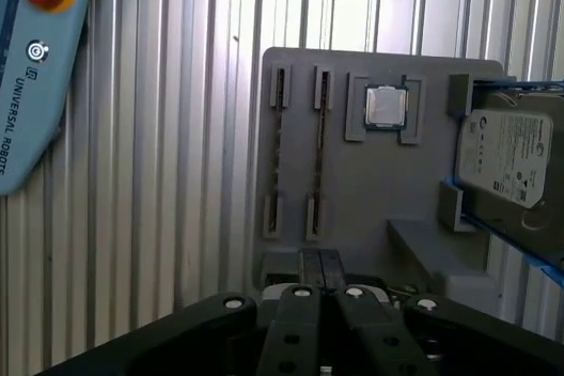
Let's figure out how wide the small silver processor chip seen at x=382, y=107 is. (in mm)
About 33 millimetres, judging by the image.
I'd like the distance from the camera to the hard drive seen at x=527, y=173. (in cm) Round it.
It's about 26 centimetres away.
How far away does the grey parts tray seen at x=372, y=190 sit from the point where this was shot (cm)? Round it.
Approximately 37 centimetres.
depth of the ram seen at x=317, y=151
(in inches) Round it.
Looks like 14 inches.
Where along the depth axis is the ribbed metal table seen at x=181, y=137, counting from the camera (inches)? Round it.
Depth: 15 inches.
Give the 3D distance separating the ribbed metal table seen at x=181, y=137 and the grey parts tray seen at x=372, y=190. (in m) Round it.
It comes to 0.17 metres.
